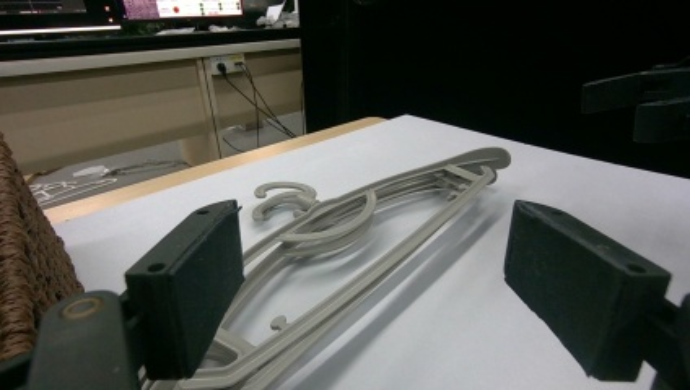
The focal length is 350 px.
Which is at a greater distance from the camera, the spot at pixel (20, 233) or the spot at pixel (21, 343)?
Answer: spot at pixel (20, 233)
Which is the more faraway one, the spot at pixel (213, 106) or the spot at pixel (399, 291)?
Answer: spot at pixel (213, 106)
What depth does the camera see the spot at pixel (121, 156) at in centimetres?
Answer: 234.1
